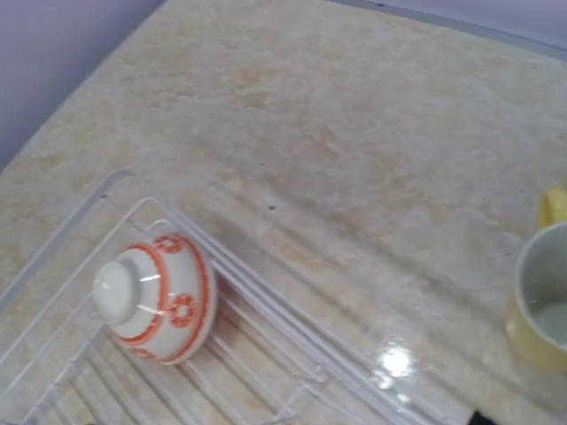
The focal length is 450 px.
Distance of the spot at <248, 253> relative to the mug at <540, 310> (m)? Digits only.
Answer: 0.256
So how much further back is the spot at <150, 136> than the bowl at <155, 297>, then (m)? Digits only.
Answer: 0.227
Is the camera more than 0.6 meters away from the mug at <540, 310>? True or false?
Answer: False
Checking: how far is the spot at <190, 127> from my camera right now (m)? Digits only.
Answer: 0.538
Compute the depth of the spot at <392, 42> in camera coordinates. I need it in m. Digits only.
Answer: 0.505
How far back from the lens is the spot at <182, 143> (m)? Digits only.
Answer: 0.529
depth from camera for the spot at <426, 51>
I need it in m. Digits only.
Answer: 0.482
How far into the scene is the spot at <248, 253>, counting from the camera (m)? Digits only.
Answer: 0.423
